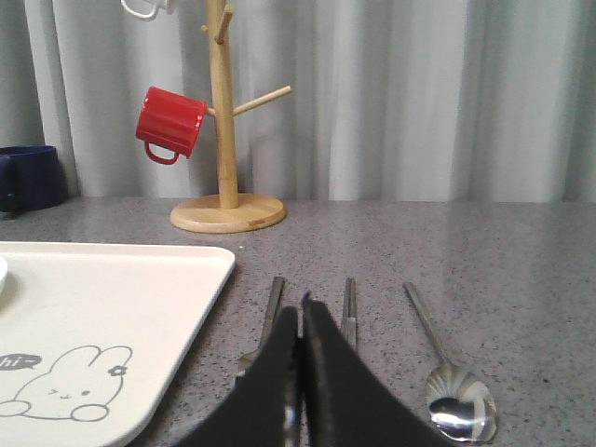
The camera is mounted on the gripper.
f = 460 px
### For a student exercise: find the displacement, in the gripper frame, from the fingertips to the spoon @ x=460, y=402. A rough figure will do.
Estimate: 9 cm to the right, 12 cm down and 10 cm forward.

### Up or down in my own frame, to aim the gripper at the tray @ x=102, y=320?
In the end effector's frame, the vertical direction toward the tray @ x=102, y=320 is down.

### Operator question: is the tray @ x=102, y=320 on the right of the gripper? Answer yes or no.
No

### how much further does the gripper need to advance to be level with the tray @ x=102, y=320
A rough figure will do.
Around 20 cm to go.

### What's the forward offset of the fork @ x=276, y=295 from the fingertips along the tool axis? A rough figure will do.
24 cm ahead.

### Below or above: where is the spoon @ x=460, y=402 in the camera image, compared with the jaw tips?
The spoon @ x=460, y=402 appears below the jaw tips in the camera image.

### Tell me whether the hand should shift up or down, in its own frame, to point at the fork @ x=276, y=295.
For pointing at the fork @ x=276, y=295, the required vertical shift in the tool frame is down.

